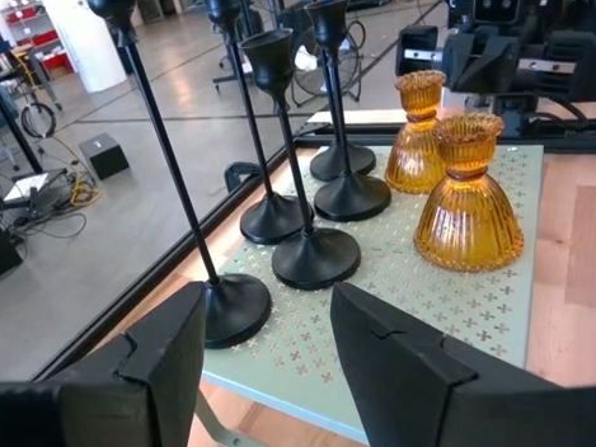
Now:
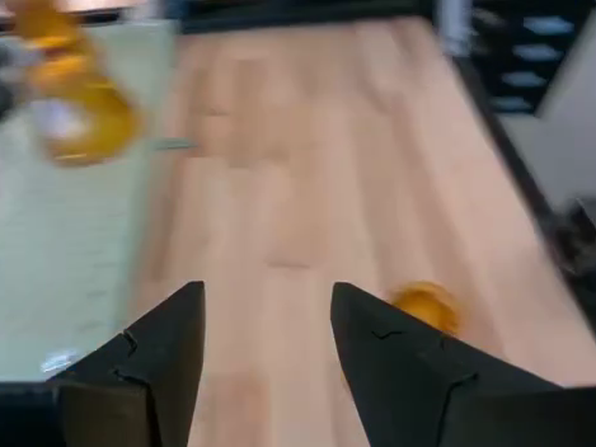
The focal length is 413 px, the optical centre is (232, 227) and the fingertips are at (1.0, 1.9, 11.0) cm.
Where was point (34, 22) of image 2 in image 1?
[474, 149]
